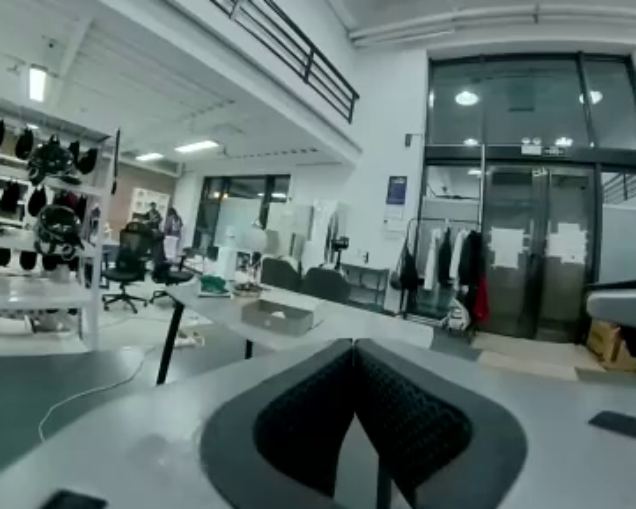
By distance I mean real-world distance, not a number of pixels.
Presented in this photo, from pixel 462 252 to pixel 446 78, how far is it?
3.051 m

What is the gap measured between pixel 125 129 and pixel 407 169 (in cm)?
514.0

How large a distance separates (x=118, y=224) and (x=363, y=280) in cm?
572.4

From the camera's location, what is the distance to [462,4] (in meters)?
2.712

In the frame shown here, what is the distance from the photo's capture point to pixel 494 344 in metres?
2.886

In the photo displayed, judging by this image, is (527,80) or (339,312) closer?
(339,312)

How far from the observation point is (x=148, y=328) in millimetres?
2890

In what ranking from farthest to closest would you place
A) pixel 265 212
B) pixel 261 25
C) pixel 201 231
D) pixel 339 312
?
pixel 201 231 → pixel 265 212 → pixel 261 25 → pixel 339 312

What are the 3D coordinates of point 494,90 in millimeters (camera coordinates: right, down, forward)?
(2766, -2535, 3166)

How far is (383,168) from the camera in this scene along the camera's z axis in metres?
3.878

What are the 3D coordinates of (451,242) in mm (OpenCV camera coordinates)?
(1685, -124, 3124)

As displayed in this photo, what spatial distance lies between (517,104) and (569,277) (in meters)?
2.679

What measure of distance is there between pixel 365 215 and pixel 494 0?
4078 millimetres

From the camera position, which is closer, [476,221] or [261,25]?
[261,25]

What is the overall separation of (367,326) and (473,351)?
234.6 centimetres

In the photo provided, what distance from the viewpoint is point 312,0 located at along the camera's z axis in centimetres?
290.2

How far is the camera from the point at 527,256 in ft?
9.807

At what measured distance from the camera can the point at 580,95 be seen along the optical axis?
8.007ft

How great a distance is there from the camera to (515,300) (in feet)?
10.142

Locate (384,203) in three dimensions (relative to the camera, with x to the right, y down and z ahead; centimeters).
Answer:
(100.0, -75.6, 384.8)

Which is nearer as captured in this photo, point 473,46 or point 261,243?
point 261,243

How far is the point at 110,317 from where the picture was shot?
2836 mm

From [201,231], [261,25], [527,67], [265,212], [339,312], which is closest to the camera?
[339,312]
